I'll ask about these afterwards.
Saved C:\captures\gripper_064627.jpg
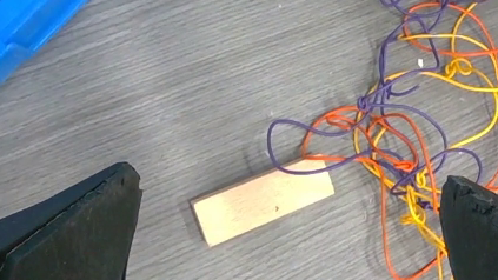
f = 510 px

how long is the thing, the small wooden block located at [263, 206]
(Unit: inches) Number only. 2.9
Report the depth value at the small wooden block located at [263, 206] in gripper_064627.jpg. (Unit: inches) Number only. 10.7
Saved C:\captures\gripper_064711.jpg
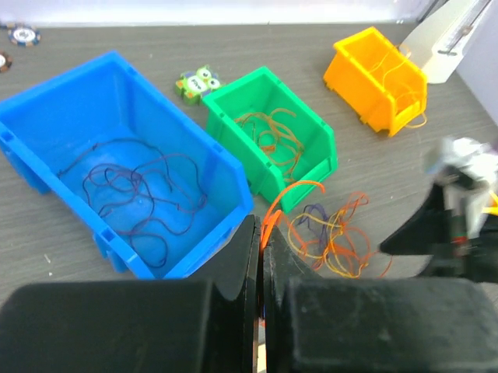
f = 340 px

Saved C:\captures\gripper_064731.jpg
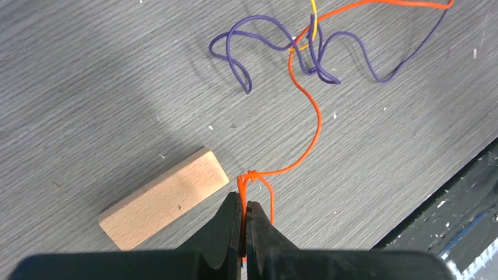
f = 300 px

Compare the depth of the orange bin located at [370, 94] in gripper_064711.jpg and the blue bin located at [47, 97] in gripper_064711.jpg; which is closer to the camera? blue bin
